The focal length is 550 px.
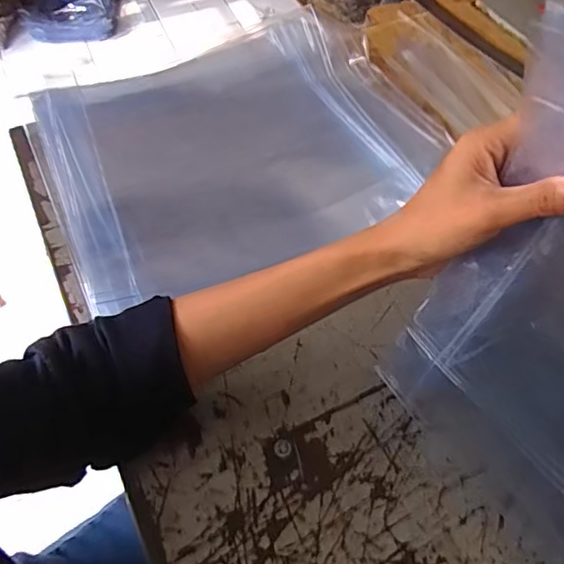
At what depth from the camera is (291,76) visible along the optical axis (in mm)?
560

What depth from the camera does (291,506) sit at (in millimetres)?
362

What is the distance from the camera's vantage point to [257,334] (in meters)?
0.328

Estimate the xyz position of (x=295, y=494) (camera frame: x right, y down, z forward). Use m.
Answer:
(0.009, 0.136, 0.366)

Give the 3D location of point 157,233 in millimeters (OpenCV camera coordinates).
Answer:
(-97, -39, 429)

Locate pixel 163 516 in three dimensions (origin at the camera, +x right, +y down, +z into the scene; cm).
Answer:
(-7.3, 14.4, 35.4)

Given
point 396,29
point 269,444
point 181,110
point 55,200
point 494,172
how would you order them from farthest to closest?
point 396,29 → point 181,110 → point 55,200 → point 269,444 → point 494,172

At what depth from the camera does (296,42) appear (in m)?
0.561

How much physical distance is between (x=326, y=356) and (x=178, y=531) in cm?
15.4

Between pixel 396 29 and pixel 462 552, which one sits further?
pixel 396 29

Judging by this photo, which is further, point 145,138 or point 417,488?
point 145,138

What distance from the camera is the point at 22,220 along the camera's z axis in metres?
2.064

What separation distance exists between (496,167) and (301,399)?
213 millimetres

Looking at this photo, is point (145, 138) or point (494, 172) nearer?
point (494, 172)

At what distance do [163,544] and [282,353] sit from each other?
0.146m

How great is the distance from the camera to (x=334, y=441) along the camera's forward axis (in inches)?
15.15

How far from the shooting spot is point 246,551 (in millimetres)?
348

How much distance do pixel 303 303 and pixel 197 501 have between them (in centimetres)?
14.8

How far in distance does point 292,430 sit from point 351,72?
0.364m

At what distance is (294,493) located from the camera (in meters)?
0.366

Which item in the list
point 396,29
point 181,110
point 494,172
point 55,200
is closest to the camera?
point 494,172

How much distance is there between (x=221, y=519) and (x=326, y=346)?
0.139 m

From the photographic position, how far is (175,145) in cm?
51.4
